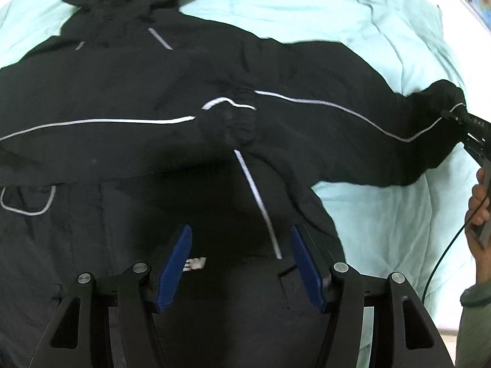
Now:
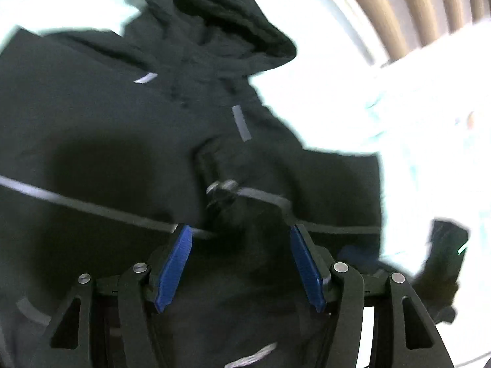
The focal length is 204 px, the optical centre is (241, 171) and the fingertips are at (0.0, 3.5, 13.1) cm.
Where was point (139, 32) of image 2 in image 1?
[71, 25]
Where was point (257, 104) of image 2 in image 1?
[174, 18]
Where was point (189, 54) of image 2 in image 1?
[109, 16]
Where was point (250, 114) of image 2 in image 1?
[168, 27]
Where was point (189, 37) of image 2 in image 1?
[110, 6]
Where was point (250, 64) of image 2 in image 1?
out of view
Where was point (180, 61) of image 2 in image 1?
[102, 23]
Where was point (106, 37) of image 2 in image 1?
[49, 41]
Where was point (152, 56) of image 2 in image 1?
[82, 32]
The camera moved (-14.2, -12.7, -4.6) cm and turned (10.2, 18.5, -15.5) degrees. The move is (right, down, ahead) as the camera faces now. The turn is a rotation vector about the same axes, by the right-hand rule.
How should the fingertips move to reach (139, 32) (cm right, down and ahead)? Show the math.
Same point in image 1: (71, 25)
Lens distortion: too large to triangulate
Depth: about 19.5 cm
Right of the camera: about -13.4 cm
Down from the camera: about -18.2 cm
Offset = (right, down, depth) - fingertips = (-13.4, -18.2, 19.5) - (0.0, 3.5, 13.1) = (-13.4, -21.7, 6.4) cm
Is that point where the fingertips would close? no
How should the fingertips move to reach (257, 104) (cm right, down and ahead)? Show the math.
Same point in image 1: (174, 18)
Lens distortion: significant, but it mostly cancels in the depth
Corrected for the turn = (174, 18) rotated by (-10.2, -18.5, 15.5) degrees = (147, 33)
Parallax in x = 147 - 257 = -110 px
Pixels from centre = 147 - 241 = -94 px
Depth = (focal length * move right - pixels from centre * move ahead) / parallax = (204 * (-14.2) - (-94) * (-4.6)) / (-110) = (-2896.8 - 432.4) / (-110) = -3329.2 / (-110) = 30.3 cm
Right of the camera: about 2.4 cm
Down from the camera: about -10.4 cm
Offset = (right, down, depth) - fingertips = (2.4, -10.4, 30.3) - (0.0, 3.5, 13.1) = (2.4, -13.9, 17.2) cm
Is that point where the fingertips would close? no
